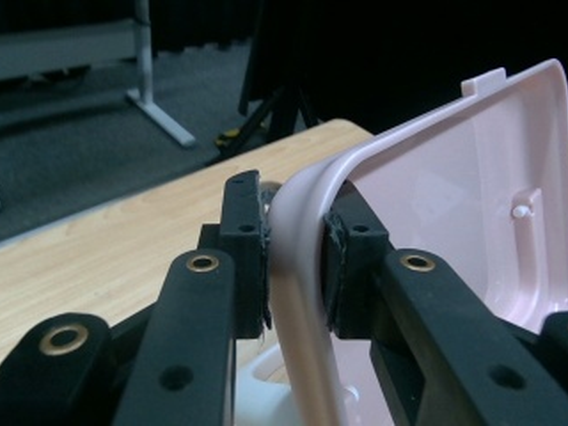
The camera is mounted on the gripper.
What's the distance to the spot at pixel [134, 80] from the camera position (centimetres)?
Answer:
The camera is 197.5 centimetres from the spot at pixel [134, 80].
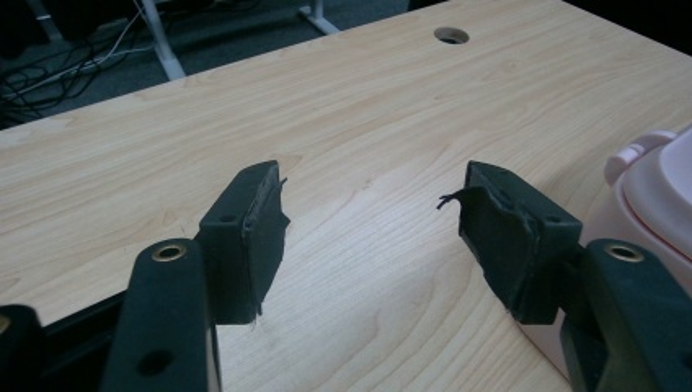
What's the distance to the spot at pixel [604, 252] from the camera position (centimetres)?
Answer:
The camera is 6.9 centimetres from the spot at pixel [604, 252].
